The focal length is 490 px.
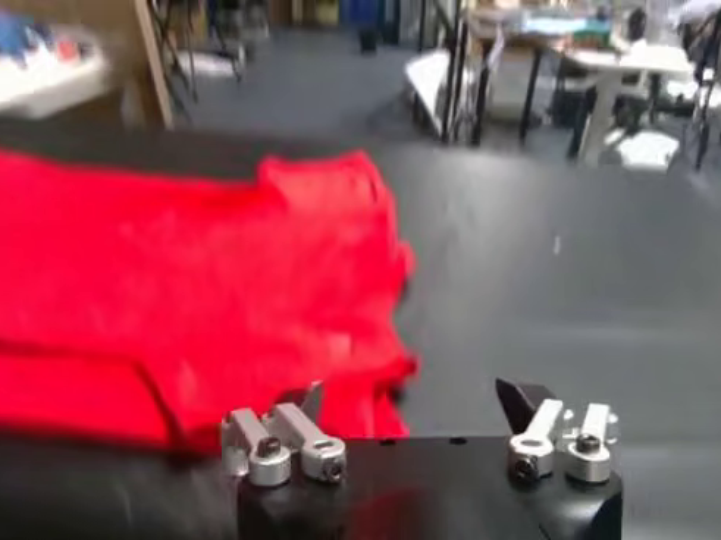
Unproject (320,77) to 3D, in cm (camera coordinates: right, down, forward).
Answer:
(-36.3, -180.1, 457.3)

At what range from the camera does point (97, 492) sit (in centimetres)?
27.2

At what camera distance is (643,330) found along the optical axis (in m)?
0.383

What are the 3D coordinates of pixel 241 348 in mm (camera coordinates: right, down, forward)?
(-83, 56, 346)

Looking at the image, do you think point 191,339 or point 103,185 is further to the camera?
point 103,185

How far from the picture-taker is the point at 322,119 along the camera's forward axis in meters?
3.507

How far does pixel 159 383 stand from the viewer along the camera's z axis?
318 mm

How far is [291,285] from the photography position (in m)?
0.418

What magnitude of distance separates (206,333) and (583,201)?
1.508 feet

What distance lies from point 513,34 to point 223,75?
10.723ft

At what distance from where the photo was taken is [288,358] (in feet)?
1.093

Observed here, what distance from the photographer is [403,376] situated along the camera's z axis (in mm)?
334

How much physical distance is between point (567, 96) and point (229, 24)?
405.7cm

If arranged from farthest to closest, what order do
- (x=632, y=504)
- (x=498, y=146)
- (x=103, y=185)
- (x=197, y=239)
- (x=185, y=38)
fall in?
(x=185, y=38), (x=498, y=146), (x=103, y=185), (x=197, y=239), (x=632, y=504)

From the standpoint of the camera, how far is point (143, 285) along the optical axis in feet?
1.357

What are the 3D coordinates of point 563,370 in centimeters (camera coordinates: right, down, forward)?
(15.0, 7.4, 34.7)

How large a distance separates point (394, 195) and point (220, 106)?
137.21 inches

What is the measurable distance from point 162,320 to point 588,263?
1.279 feet

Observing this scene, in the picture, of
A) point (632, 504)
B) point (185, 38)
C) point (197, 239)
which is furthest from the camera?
point (185, 38)

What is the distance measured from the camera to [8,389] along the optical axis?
1.070ft

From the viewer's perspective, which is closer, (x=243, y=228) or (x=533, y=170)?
(x=243, y=228)

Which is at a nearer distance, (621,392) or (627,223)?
(621,392)

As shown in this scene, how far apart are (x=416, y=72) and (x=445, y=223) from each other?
2913mm
